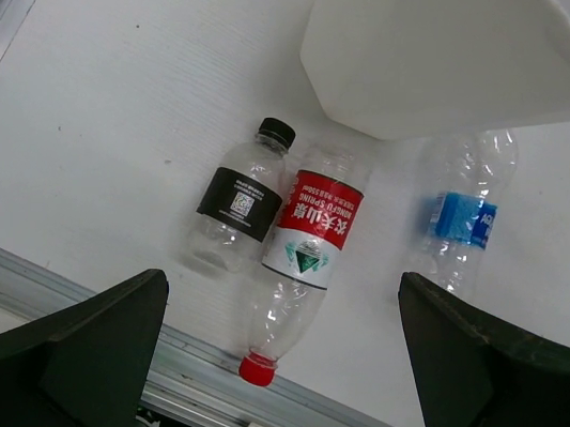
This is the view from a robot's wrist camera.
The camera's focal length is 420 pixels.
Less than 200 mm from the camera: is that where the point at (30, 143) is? no
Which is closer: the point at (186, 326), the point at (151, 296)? the point at (151, 296)
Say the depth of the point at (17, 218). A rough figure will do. roughly 359 mm
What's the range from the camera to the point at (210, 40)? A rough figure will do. roughly 384 mm
